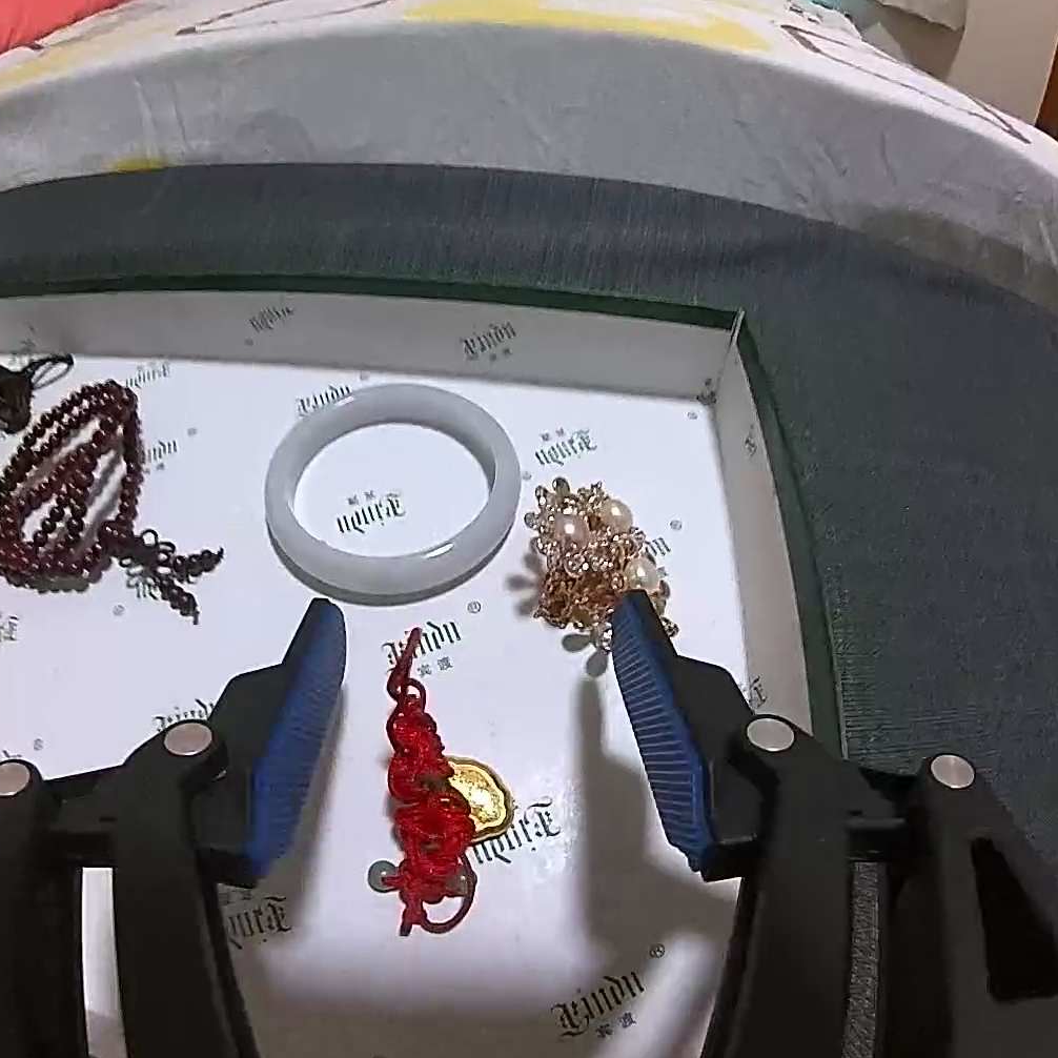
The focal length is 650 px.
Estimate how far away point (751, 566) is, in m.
0.148
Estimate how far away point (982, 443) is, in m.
0.201
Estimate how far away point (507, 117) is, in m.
0.345
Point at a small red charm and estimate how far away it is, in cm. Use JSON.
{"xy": [432, 817], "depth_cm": 10.8}
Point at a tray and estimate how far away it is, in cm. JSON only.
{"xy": [573, 989], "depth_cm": 9.1}
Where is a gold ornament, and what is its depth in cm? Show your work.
Pixel: (590, 547)
Edges: (541, 583), (642, 534)
Size in the image = sqrt((642 - 541)**2 + (583 - 534)**2) = 112 px
True size ~ 2.7 cm
Distance = focal length * true size / size in the image = 650 * 2.7 / 112 = 15.7 cm
